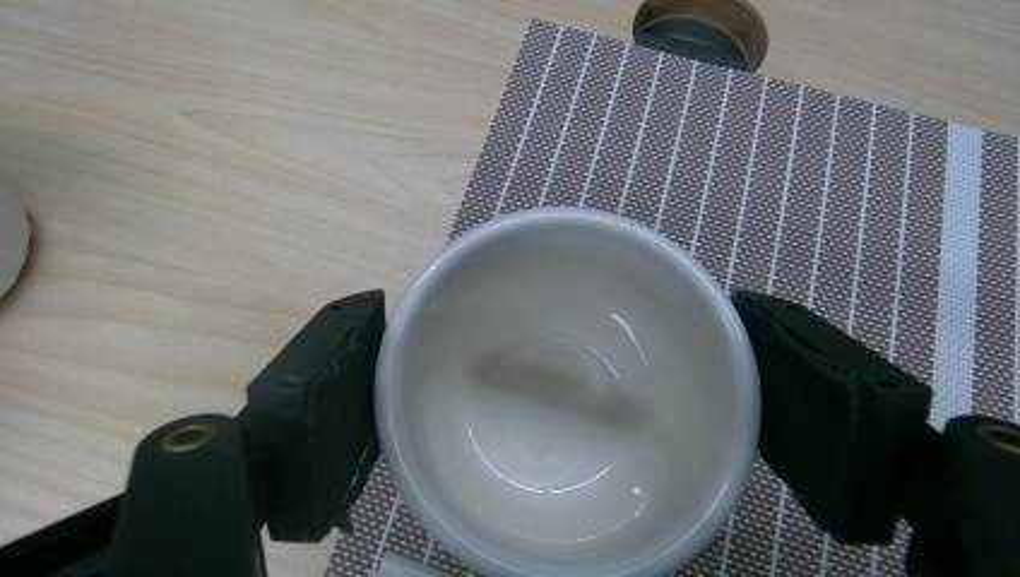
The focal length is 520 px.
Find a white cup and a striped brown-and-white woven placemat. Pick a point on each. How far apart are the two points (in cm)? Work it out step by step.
White cup: at (568, 405), depth ≈ 9.7 cm
Striped brown-and-white woven placemat: at (833, 198), depth ≈ 17.2 cm
Difference in the image plane ≈ 10.9 cm
Depth difference = 17.2 - 9.7 = 7.5 cm
Total distance = √(difference in the image plane² + depth difference²) = √(10.9² + 7.5²) = 13.2 cm
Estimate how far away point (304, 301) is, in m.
0.163
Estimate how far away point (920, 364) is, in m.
0.154
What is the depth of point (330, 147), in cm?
18.0
